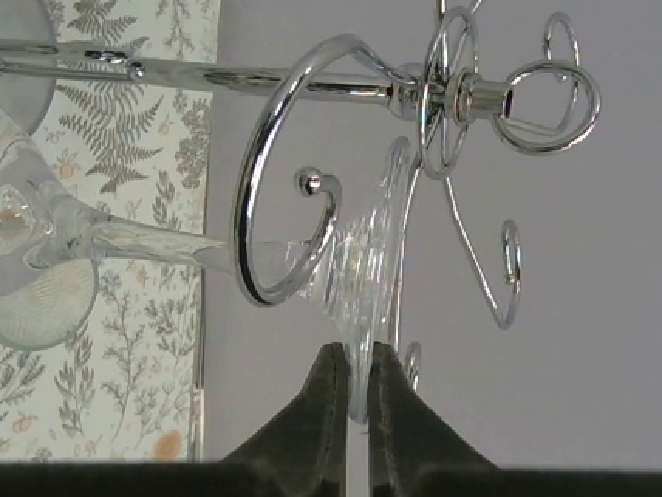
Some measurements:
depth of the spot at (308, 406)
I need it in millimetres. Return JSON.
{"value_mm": 100}
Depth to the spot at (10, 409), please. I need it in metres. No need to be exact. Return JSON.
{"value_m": 0.45}
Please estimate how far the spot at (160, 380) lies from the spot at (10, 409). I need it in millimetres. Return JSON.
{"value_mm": 150}
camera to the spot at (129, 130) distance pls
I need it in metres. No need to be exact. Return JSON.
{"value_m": 0.50}
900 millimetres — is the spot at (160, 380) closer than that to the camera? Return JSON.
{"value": true}
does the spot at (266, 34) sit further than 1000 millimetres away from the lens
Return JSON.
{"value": false}
